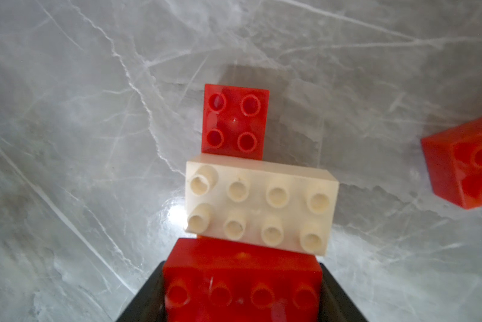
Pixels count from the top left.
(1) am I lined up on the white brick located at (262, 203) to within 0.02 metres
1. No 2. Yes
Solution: 1. No
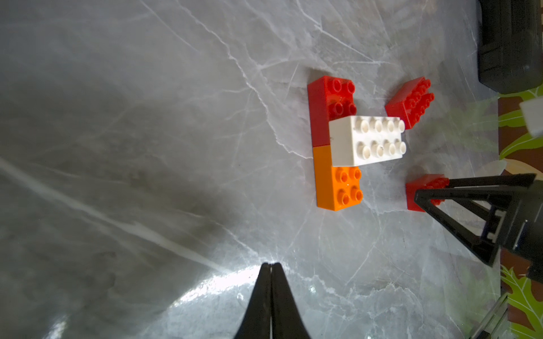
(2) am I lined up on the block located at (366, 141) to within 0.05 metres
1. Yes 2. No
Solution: 2. No
